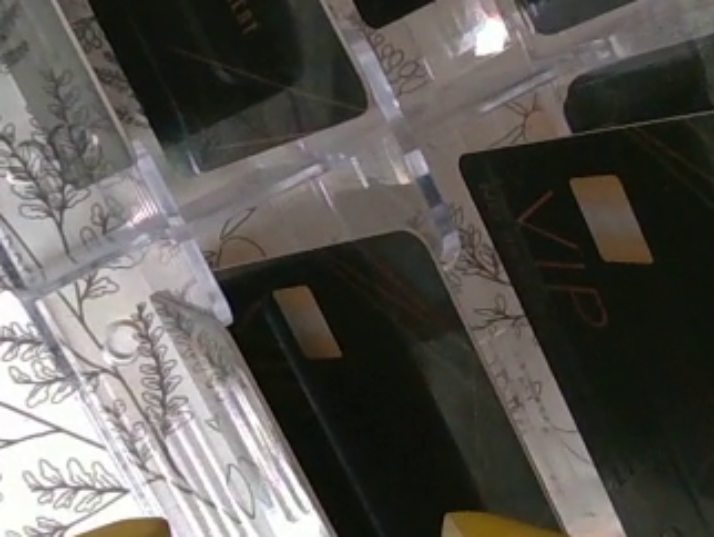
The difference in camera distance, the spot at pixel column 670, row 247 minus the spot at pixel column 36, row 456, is -6 cm.
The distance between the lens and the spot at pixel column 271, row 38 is 9 cm.
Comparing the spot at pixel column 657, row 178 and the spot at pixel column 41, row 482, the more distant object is the spot at pixel column 41, row 482.
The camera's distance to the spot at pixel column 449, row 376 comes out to 10 cm.
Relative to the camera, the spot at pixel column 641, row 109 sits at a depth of 9 cm.
